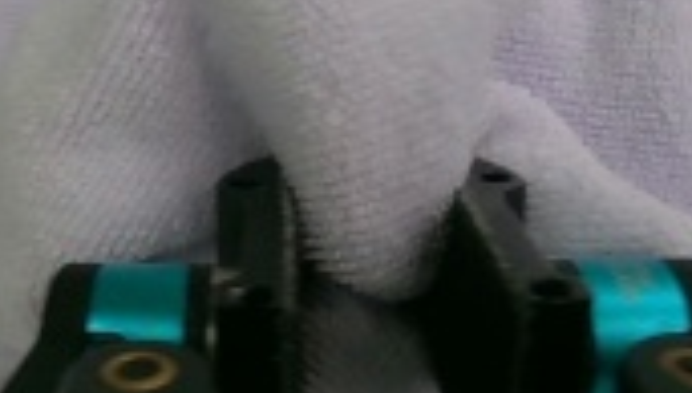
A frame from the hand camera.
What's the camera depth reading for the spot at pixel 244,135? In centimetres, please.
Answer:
Its depth is about 11.3 cm.
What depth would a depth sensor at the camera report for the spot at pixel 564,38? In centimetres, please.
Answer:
Maybe 13.7 cm.
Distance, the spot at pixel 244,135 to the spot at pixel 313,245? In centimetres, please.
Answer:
The distance is about 2.1 cm.
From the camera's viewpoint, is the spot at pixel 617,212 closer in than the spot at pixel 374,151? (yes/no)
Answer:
no
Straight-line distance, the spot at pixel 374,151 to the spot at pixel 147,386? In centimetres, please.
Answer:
It comes to 4.0 cm.
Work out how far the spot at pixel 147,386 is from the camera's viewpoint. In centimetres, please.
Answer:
That's 6.7 cm.
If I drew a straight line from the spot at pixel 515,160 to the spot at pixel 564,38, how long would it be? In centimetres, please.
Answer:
Around 2.7 cm, point to point.
